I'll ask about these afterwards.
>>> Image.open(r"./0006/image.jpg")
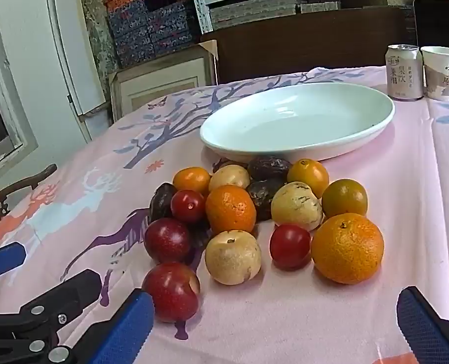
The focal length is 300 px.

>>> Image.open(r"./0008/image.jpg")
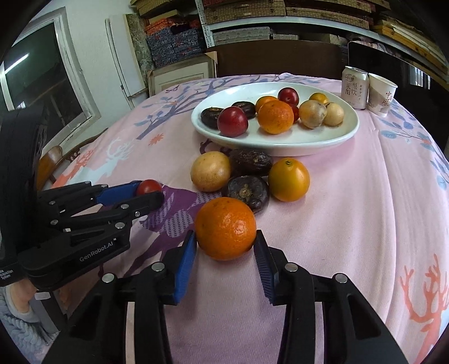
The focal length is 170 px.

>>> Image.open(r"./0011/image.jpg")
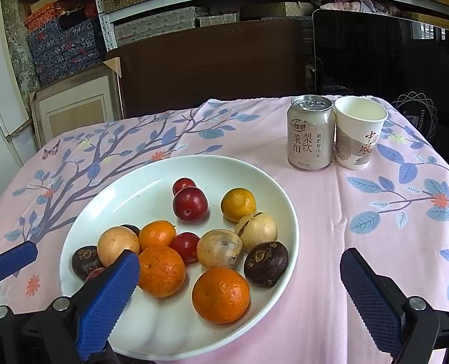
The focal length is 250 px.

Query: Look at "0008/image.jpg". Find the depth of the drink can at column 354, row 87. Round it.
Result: It's 23 centimeters away.
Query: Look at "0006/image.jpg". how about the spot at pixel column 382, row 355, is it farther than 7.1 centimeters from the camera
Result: yes
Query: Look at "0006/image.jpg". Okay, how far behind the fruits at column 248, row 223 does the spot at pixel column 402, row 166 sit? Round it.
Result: I'd say 4 centimeters.
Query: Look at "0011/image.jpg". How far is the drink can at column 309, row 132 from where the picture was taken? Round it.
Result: 30 centimeters from the camera.
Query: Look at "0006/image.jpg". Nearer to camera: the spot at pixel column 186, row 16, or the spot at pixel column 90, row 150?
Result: The spot at pixel column 90, row 150, I think.
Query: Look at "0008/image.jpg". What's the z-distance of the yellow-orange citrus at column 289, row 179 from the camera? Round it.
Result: The camera is 13 centimeters from the yellow-orange citrus at column 289, row 179.
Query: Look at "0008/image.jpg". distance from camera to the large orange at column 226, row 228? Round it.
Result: 10 centimeters or so.
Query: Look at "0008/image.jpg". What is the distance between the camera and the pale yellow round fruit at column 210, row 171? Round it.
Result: That's 16 centimeters.
